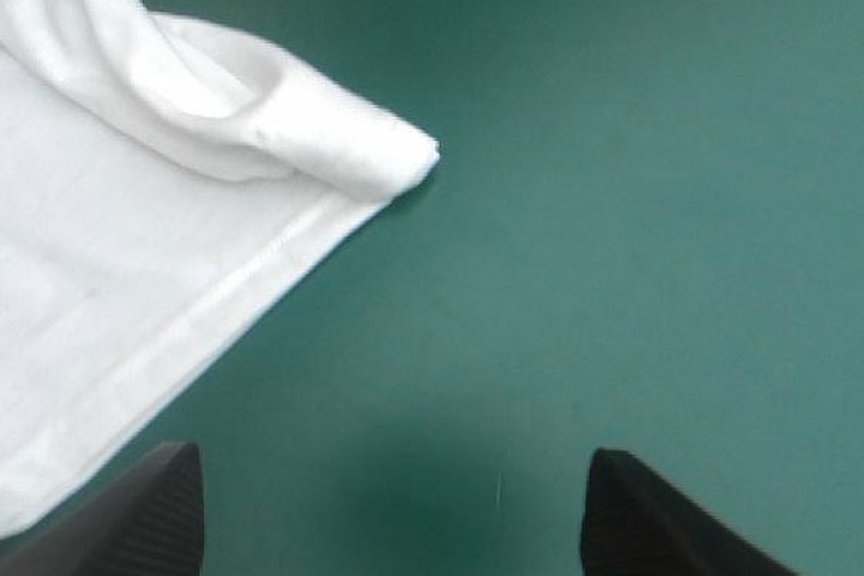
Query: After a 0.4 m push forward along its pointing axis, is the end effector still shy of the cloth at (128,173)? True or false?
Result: false
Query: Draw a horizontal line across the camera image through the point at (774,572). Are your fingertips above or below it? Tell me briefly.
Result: The fingertips appear above the point at (774,572) in the camera image.
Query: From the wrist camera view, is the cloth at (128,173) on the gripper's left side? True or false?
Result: true
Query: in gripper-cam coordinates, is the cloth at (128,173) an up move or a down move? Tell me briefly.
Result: Up, as the camera sees it.
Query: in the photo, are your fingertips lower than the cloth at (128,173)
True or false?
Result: True.
